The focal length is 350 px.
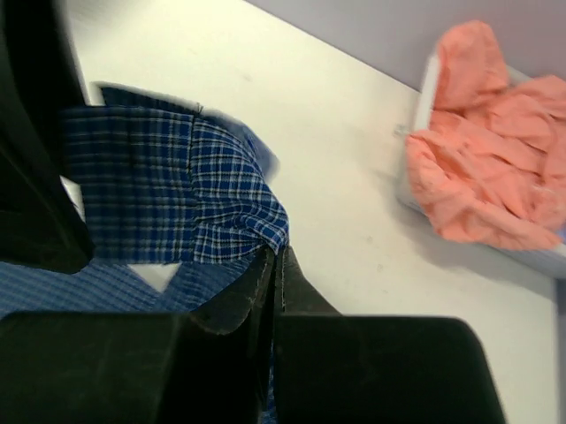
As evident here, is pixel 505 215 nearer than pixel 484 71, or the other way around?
pixel 505 215

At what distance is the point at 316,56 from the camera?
0.544 m

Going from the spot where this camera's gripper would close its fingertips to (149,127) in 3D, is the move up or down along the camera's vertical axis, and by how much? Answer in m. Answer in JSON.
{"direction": "up", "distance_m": 0.053}

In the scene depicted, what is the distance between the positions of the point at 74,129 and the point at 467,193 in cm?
35.6

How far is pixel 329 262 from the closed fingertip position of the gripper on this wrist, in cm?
27.1

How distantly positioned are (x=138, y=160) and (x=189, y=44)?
1.318ft

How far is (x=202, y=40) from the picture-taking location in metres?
0.490

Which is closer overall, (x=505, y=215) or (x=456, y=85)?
(x=505, y=215)

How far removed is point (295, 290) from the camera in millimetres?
94

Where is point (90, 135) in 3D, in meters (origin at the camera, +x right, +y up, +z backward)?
(-0.082, 0.030, -0.140)

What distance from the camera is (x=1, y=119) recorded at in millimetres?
82

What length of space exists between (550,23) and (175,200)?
1.751 ft

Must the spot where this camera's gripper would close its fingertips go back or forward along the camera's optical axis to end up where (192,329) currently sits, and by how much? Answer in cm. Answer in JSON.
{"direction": "back", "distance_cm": 11.2}

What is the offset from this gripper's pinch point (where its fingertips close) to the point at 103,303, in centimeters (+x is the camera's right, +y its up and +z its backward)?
(-16.6, -6.7, -16.6)

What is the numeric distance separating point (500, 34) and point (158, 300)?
0.545 m

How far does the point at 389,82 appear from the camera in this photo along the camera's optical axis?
0.570 metres

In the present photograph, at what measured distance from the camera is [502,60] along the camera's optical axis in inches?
19.09

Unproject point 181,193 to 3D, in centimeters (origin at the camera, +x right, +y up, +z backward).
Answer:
(-4.7, 0.7, -15.1)

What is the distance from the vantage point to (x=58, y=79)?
0.417 feet

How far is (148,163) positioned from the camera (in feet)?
0.481

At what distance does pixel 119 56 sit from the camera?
0.440m

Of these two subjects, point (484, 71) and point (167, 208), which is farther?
point (484, 71)

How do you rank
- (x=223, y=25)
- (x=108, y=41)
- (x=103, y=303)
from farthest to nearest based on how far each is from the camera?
(x=223, y=25) → (x=108, y=41) → (x=103, y=303)

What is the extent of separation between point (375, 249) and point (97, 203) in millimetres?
349

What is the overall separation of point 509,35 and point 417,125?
215mm

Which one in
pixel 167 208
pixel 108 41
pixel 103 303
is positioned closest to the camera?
pixel 167 208

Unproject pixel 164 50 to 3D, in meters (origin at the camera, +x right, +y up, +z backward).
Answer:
(-0.170, 0.214, -0.464)
